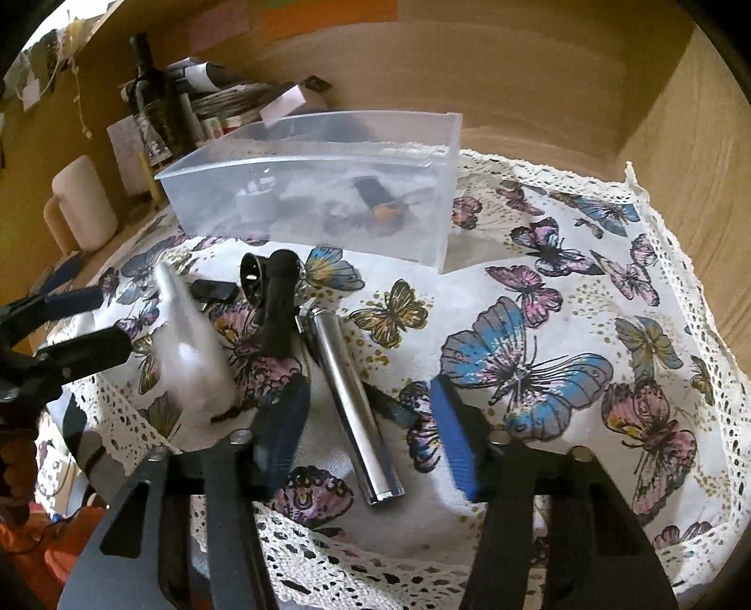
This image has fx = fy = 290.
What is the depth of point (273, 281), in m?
0.154
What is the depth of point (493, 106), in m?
0.291
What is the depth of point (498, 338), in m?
0.148
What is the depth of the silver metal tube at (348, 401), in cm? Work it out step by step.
Physical size ≈ 1.4 cm
Edge pixels: (335, 407), (366, 395)
Size in pixels = √((366 - 335)² + (407 - 395)²) = 33 px
Distance = focal length × physical size / size in pixels = 290 × 1.4 / 33 = 12.3 cm
